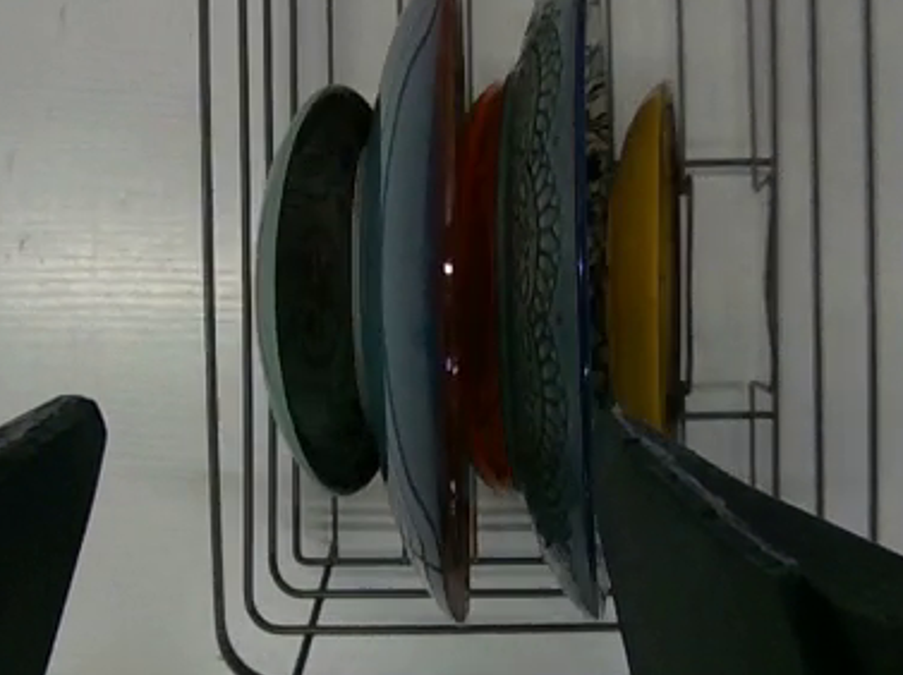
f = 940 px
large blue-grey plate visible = Yes.
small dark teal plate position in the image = (312,321)
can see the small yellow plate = Yes.
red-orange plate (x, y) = (480,278)
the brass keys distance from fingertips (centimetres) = Can't see any brass keys.
